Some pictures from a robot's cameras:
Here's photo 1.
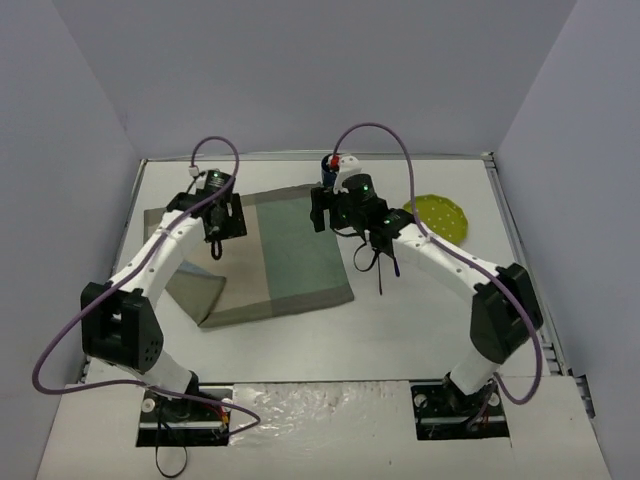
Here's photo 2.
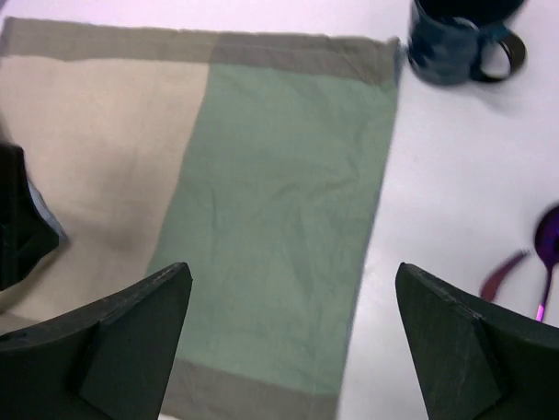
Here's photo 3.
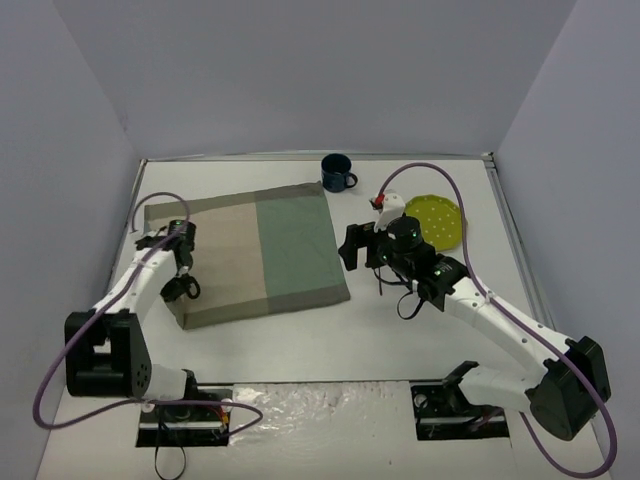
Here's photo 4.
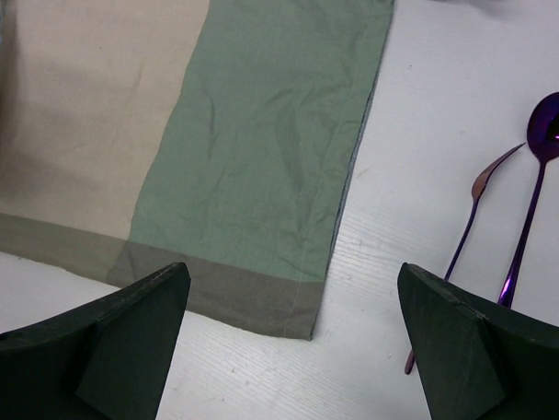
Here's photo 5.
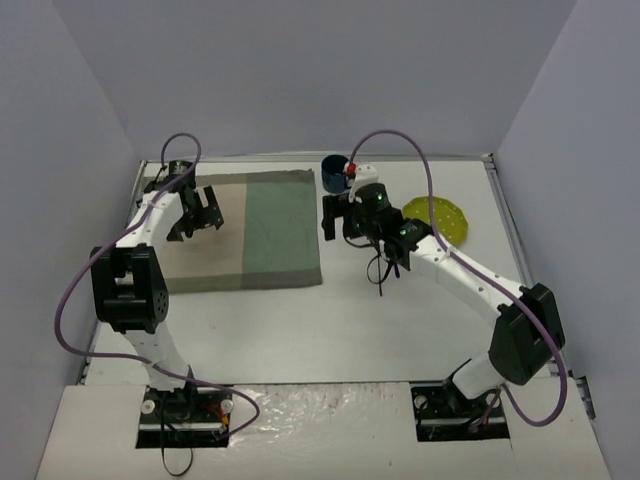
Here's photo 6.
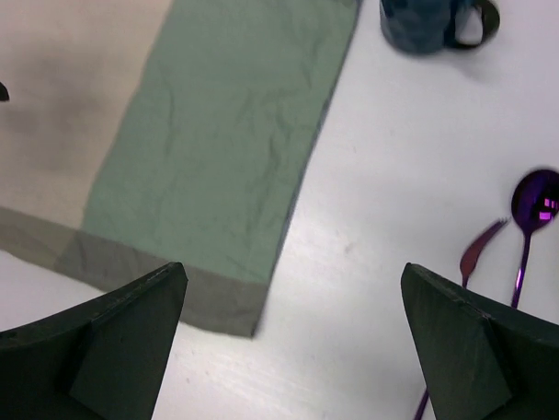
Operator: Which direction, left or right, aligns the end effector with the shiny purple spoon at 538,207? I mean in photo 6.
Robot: Right.
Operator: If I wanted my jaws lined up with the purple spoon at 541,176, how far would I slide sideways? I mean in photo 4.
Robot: 20.8 centimeters to the right.
